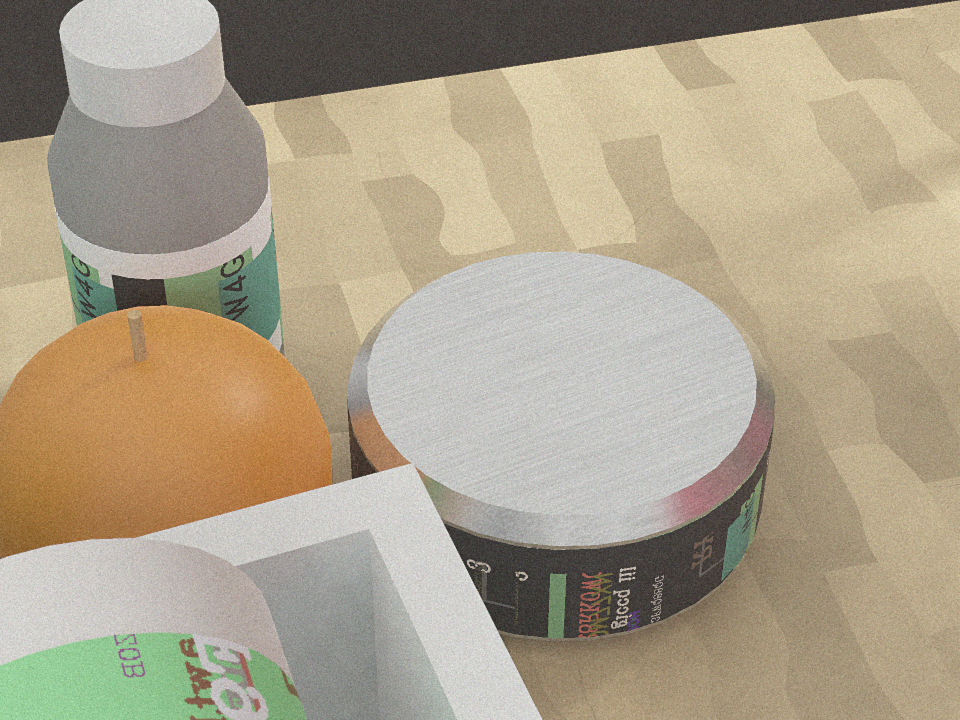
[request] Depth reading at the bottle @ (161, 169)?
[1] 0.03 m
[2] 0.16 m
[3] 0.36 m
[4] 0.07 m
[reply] [3] 0.36 m
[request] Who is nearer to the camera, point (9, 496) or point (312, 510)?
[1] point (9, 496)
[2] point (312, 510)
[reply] [2] point (312, 510)
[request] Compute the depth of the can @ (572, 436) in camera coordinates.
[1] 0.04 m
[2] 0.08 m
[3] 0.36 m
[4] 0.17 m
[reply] [3] 0.36 m
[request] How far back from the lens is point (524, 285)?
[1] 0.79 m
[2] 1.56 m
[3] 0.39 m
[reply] [3] 0.39 m
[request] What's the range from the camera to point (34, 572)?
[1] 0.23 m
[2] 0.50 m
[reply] [1] 0.23 m
